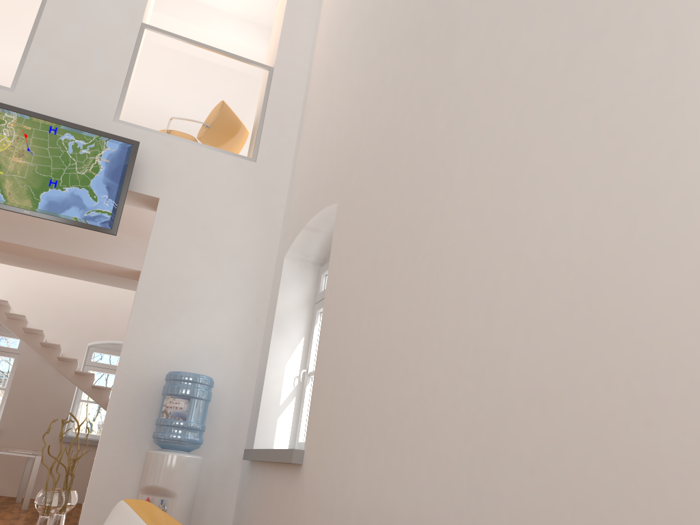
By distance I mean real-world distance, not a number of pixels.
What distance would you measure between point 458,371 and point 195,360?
11.0 feet

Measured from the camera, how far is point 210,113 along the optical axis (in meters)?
5.77

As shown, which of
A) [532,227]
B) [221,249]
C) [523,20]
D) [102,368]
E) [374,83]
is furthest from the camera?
[102,368]

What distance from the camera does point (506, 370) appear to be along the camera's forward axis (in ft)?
6.28

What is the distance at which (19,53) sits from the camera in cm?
524

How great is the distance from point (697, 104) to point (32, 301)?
36.6 feet

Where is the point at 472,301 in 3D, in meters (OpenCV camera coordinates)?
(0.44, 0.14, 2.20)

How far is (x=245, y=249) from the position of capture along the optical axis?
217 inches

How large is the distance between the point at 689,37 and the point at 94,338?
35.6ft

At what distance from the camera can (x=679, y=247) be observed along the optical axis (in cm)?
140

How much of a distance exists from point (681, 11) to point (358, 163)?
2.46 m

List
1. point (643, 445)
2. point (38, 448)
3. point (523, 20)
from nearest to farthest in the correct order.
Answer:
point (643, 445) < point (523, 20) < point (38, 448)

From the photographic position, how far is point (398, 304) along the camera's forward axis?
2804 mm

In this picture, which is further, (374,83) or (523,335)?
(374,83)

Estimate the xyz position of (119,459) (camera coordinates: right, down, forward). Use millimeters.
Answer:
(-1770, 1508, 4650)

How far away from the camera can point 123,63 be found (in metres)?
5.55

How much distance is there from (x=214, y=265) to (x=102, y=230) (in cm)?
96

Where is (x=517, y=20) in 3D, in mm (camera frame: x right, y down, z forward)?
(654, -945, 2371)

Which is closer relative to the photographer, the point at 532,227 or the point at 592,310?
the point at 592,310

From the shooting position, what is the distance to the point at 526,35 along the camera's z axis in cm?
228

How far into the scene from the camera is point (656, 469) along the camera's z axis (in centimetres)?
132

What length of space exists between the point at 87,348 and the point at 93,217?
22.4 ft

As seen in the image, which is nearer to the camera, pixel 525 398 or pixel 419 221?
pixel 525 398
